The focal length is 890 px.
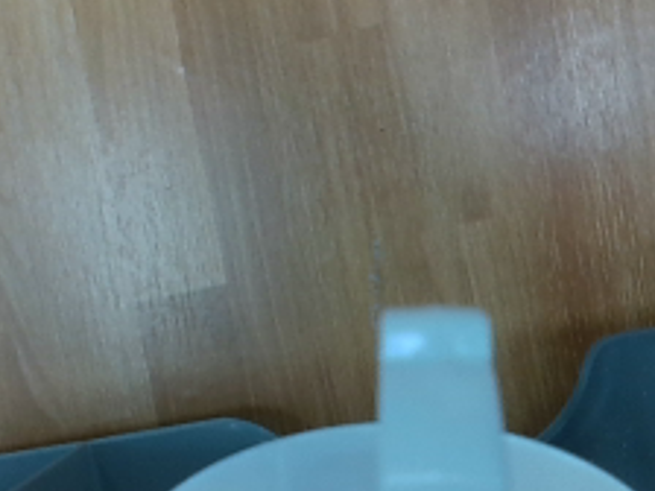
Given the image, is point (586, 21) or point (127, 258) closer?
point (586, 21)

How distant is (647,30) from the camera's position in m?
0.22

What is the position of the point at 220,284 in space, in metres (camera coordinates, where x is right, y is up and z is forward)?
(-0.029, -0.011, 0.243)

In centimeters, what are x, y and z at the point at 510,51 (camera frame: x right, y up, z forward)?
(4.6, 4.9, 22.6)

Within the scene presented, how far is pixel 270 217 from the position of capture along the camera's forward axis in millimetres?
240

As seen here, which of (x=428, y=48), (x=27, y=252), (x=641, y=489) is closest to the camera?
(x=641, y=489)

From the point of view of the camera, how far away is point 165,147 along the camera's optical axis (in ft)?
0.80

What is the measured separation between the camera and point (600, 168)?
0.22 metres

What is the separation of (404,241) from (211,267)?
0.174ft

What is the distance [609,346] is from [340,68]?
0.10m

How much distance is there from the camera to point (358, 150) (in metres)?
0.23

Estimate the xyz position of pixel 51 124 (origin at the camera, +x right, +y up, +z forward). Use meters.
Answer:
(-0.076, 0.033, 0.249)

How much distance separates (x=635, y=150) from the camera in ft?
0.73

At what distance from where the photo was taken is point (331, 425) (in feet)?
0.79

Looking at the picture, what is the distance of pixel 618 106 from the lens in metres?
0.22

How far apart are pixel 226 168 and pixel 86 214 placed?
1.65 inches

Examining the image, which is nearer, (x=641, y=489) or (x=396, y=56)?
(x=641, y=489)

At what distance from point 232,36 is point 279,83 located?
0.02 m

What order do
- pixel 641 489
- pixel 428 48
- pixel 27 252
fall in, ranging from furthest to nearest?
pixel 27 252
pixel 428 48
pixel 641 489

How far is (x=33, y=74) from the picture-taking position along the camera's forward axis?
249mm

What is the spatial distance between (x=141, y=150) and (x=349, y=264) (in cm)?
6.5
